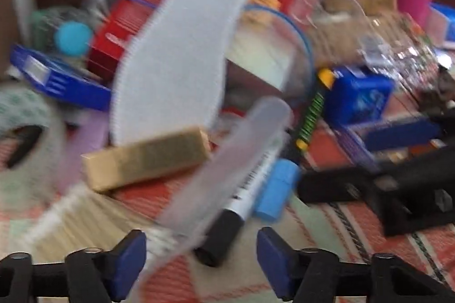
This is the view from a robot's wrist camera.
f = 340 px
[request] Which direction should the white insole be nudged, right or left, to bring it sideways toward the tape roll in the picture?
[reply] Left.
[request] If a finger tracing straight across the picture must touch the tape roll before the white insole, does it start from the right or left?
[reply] Left.
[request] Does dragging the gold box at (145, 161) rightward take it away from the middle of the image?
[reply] No.
